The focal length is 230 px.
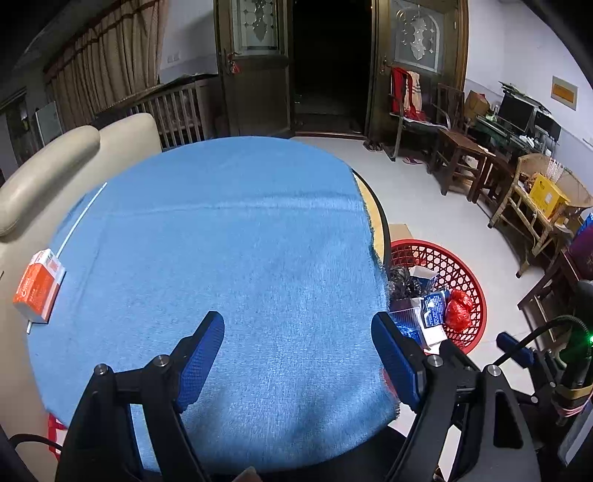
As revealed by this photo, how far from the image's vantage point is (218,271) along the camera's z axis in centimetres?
30.0

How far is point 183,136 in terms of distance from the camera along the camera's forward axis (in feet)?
5.938

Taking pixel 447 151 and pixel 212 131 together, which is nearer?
pixel 447 151

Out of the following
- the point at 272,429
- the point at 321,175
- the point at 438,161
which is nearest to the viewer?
the point at 272,429

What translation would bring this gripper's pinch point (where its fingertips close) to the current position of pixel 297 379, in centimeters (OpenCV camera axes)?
(0.1, 9.0, 7.3)

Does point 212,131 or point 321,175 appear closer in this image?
point 321,175

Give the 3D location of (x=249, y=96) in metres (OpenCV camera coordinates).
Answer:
(-0.408, -1.389, 1.625)

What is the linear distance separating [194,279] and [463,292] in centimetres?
45.0

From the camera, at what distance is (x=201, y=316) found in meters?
0.253

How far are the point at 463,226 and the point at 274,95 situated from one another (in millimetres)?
2053

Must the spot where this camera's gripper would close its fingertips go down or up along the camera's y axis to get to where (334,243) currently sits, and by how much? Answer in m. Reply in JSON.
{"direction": "up", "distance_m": 0.050}

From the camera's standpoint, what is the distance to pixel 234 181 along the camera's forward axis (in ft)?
1.545

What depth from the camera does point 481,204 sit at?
153.8 cm

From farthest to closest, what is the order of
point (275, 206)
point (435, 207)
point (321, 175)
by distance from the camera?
point (435, 207) → point (321, 175) → point (275, 206)

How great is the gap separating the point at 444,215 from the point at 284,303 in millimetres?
1627

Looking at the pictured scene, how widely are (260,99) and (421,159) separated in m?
1.784

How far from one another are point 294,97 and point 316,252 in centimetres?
247.4

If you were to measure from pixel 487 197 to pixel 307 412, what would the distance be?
2.114 meters

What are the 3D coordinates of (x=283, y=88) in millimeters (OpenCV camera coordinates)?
(-129, -1704, 1878)

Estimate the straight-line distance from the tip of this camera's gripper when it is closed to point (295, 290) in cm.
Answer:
14.7

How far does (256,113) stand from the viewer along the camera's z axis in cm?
181.3

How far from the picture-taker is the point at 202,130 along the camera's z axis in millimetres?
1776

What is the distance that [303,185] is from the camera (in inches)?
17.70

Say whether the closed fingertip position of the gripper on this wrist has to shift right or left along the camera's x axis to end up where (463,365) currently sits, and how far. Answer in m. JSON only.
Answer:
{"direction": "right", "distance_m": 0.071}

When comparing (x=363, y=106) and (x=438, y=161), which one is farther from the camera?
(x=363, y=106)

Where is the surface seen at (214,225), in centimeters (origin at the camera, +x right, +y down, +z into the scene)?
(-13.9, -4.9, 36.9)

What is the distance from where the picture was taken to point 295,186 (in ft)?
1.469
